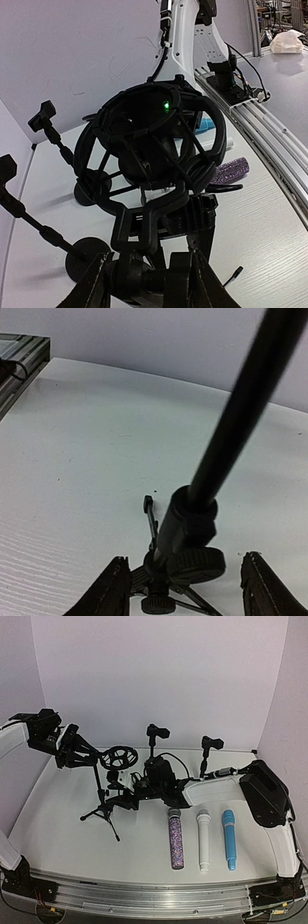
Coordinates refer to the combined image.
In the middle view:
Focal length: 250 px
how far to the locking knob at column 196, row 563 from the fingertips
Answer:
1.1 cm
